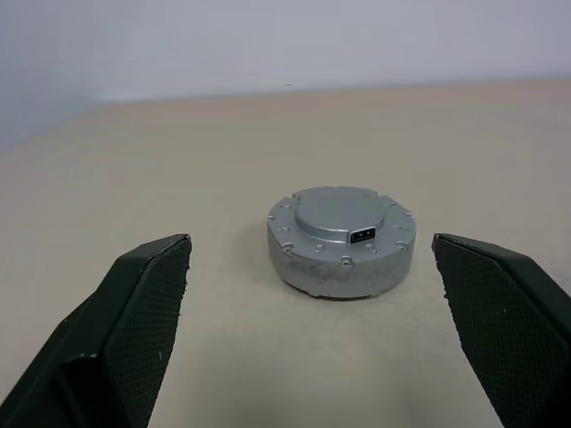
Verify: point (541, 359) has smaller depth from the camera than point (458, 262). Yes.
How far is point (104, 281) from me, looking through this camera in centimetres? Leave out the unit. 6.9
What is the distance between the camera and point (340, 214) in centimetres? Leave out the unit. 21.0
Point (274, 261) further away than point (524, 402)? Yes.
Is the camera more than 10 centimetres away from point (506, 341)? No.
